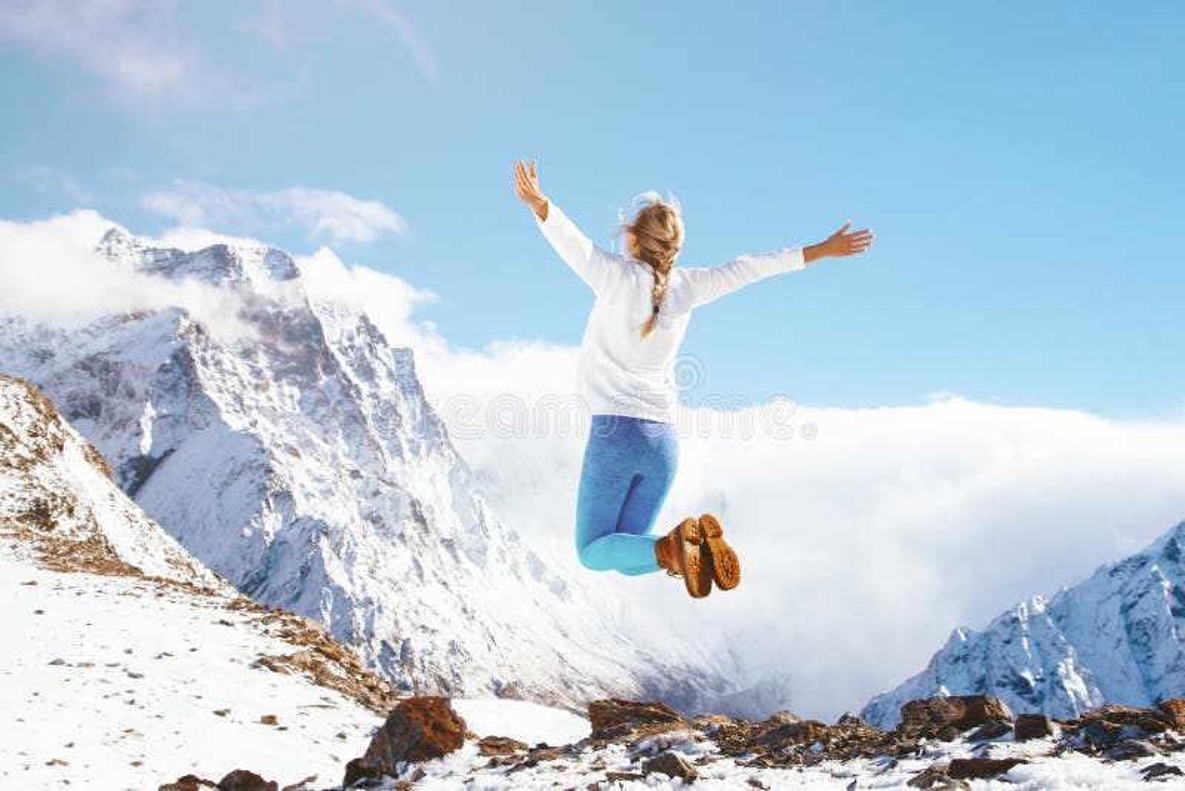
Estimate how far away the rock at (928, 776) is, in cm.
626.2
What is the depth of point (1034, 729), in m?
7.33
